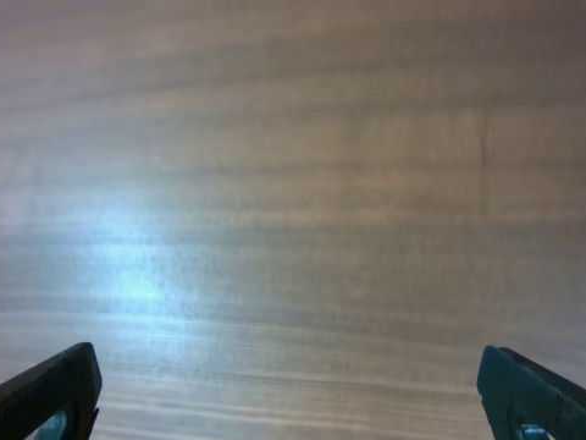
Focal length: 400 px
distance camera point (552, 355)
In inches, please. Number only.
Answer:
10.3
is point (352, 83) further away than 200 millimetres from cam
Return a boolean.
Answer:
true
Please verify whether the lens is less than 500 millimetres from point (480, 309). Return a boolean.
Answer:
true
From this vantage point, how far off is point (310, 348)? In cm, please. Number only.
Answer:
30.0
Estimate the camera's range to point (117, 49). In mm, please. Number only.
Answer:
456
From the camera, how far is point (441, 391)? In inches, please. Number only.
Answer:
10.6
